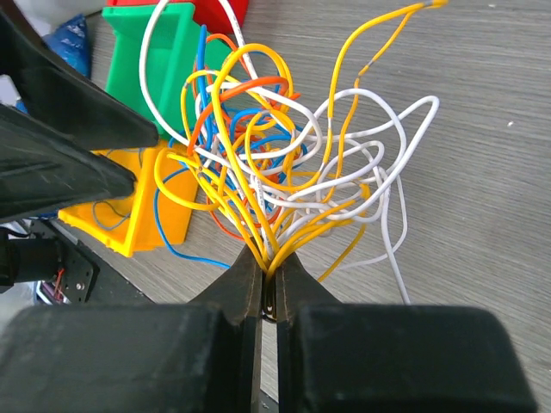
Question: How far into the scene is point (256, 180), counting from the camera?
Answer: Around 122mm

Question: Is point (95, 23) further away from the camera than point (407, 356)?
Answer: Yes

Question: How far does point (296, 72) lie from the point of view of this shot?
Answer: Around 327mm

